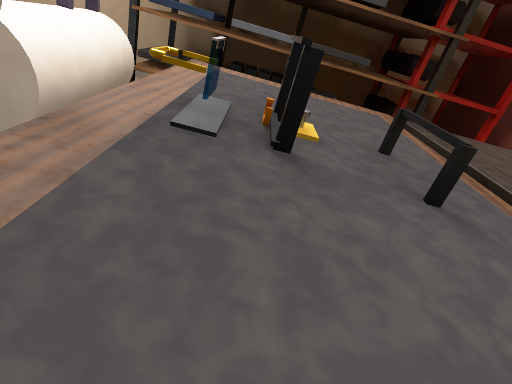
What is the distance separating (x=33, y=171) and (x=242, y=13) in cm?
529.1

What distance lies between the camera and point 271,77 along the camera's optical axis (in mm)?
4909

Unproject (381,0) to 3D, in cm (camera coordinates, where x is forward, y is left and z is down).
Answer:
(328.7, -136.5, -208.3)

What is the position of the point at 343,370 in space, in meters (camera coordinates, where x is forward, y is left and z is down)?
(0.253, -0.073, 0.150)

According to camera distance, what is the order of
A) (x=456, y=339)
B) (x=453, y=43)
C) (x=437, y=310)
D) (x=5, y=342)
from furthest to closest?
1. (x=453, y=43)
2. (x=437, y=310)
3. (x=456, y=339)
4. (x=5, y=342)

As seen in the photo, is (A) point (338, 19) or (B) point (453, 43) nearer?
(B) point (453, 43)

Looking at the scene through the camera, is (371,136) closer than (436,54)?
Yes

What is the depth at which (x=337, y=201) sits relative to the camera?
1.756 feet

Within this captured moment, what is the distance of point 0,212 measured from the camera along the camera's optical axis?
331 mm

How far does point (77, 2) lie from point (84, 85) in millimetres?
3627

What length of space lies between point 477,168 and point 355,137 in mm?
427

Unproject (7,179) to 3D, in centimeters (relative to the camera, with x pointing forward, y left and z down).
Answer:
(38.2, 31.4, -1.6)

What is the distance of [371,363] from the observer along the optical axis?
26.6 centimetres

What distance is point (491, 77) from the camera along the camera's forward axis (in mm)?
4547

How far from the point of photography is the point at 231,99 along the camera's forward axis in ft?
3.30

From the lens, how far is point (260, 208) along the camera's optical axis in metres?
0.45

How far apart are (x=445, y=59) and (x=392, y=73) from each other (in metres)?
2.02

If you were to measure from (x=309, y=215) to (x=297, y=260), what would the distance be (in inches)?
4.60

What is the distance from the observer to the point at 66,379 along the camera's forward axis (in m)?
0.20

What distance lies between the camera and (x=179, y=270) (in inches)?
11.87

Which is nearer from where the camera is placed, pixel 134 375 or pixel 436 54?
pixel 134 375

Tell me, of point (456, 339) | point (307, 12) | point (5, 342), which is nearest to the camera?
point (5, 342)

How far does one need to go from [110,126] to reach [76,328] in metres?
0.47
